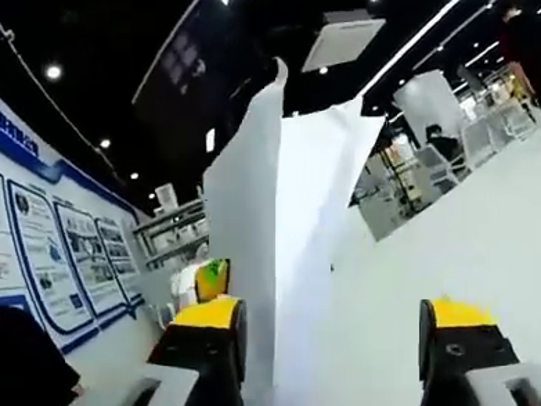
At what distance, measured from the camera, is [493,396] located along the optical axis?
0.04 m

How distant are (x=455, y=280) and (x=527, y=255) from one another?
0.271 feet

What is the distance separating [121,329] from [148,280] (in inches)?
24.83

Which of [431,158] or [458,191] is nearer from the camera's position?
[458,191]

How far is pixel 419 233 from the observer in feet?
1.62

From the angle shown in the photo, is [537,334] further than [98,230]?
No

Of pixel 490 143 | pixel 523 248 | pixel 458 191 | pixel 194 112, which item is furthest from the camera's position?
pixel 490 143

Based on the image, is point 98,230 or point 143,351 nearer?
point 143,351

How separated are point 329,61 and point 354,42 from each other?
439mm

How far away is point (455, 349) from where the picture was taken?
0.06m

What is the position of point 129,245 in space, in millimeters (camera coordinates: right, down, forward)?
(-2313, 730, 4320)

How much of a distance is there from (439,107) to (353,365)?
20.808 ft

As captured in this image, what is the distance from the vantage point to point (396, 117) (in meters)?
5.40

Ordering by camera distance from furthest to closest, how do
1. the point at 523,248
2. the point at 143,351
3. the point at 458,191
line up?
the point at 143,351, the point at 458,191, the point at 523,248

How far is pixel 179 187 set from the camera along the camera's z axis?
19.750ft

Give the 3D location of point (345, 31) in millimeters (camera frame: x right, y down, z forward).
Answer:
(778, -1942, 2811)

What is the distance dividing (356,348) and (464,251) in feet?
0.61

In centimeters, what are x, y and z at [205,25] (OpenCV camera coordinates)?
(-21.7, -50.5, 73.1)

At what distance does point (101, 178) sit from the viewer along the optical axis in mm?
4106

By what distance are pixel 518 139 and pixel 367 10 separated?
313.7 centimetres

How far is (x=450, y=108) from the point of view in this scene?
5.07m

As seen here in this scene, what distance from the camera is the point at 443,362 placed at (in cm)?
6.0

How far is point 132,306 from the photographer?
315.4cm
